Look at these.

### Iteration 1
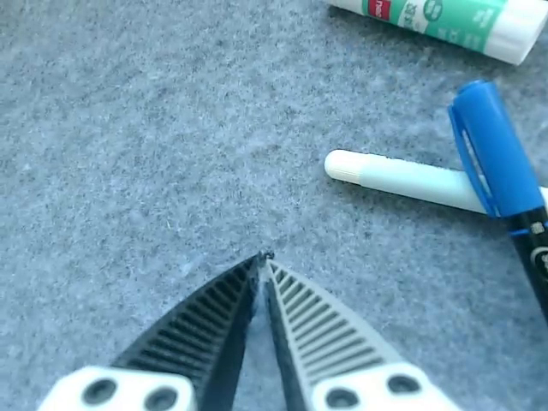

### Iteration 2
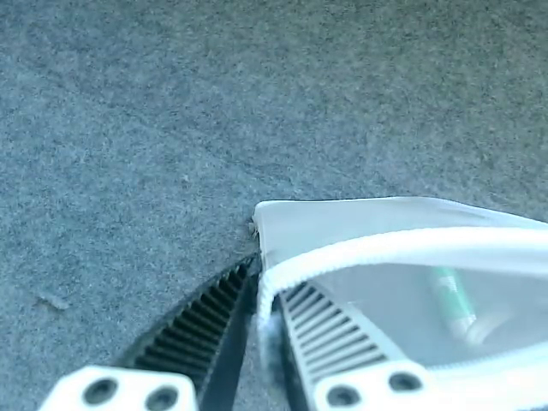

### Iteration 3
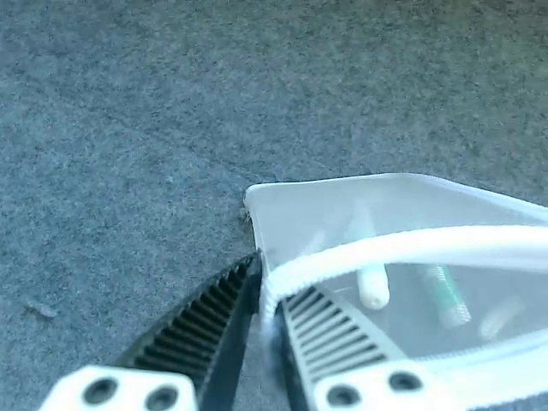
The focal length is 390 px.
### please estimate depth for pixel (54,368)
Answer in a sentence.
From where the picture was taken, pixel (54,368) is about 275 mm away.

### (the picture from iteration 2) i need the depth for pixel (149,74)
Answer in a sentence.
From where the picture was taken, pixel (149,74) is about 343 mm away.

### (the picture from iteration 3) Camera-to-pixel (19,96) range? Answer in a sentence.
Pixel (19,96) is at a depth of 337 mm.

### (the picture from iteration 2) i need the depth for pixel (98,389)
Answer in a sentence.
Pixel (98,389) has a depth from the camera of 74 mm.

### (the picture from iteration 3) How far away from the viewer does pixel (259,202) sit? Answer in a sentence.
From the lens, pixel (259,202) is about 300 mm away.

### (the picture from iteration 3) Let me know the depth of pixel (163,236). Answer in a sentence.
Relative to the camera, pixel (163,236) sits at a depth of 299 mm.

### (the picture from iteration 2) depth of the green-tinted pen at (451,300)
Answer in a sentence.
The depth at the green-tinted pen at (451,300) is 269 mm.

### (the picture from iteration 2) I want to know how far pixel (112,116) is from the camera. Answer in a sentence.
Pixel (112,116) sits 333 mm from the camera.

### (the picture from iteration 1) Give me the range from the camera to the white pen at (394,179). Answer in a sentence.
The white pen at (394,179) lies at roughly 135 mm from the camera.

